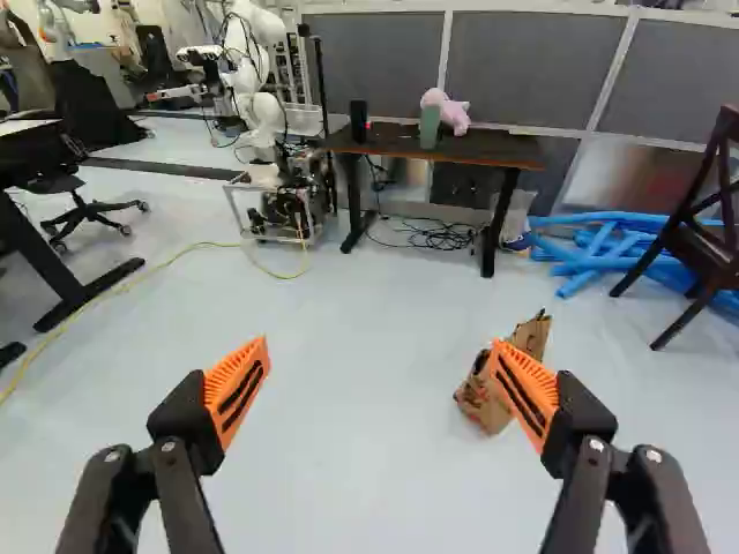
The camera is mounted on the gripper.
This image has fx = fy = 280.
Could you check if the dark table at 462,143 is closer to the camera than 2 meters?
yes
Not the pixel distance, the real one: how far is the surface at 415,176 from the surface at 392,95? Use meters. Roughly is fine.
It comes to 0.5 meters.
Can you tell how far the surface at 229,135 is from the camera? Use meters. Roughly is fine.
4.0 meters.
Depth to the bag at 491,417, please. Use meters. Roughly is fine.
I'd say 0.9 meters.
